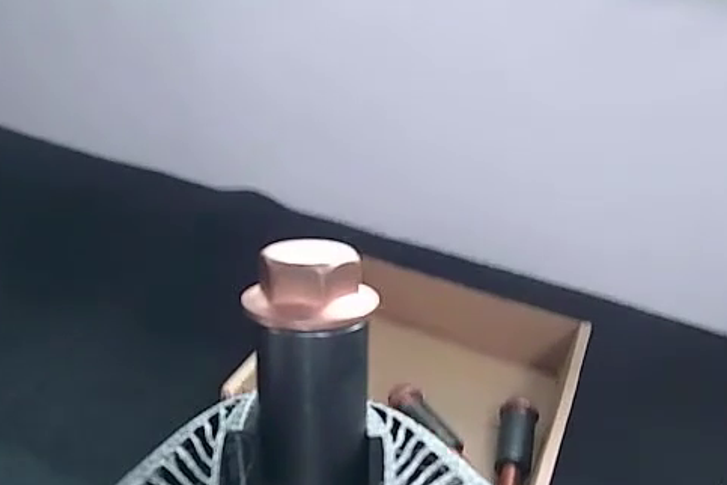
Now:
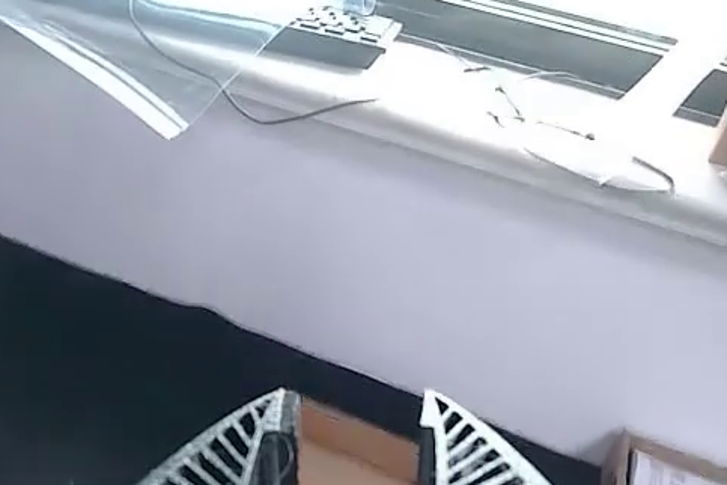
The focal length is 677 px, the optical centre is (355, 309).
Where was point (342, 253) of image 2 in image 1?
[415, 90]
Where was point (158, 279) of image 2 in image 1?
[195, 164]
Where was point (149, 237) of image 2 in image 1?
[180, 108]
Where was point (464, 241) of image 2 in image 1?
[582, 42]
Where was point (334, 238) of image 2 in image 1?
[405, 70]
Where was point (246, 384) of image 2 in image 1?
hidden
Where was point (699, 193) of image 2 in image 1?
out of view
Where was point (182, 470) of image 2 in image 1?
on the gripper
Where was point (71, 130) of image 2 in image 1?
out of view
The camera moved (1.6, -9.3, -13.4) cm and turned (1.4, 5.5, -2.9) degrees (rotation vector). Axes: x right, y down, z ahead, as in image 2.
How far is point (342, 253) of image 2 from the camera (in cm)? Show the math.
Match in image 1: (415, 90)
Lens distortion: small
Without the rotation = (415, 90) rotated by (-1.4, -5.5, 2.9) degrees = (360, 111)
Disparity in y = 111 − 253 = -142 px
Pixels from centre = 111 − 309 = -198 px
Depth = (focal length × move down − pixels from centre × move ahead) / disparity = (677 × (-9.3) − (-198) × (-13.4)) / (-142) = (-6296.1 − 2653.2) / (-142) = -8949.3 / (-142) = 63.0 cm
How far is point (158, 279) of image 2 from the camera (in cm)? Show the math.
Match in image 1: (195, 164)
Lens distortion: small
Without the rotation = (195, 164) rotated by (-1.4, -5.5, 2.9) degrees = (133, 168)
Disparity in y = 168 − 279 = -111 px
Pixels from centre = 168 − 309 = -141 px
Depth = (focal length × move down − pixels from centre × move ahead) / disparity = (677 × (-9.3) − (-141) × (-13.4)) / (-111) = (-6296.1 − 1889.4) / (-111) = -8185.5 / (-111) = 73.7 cm
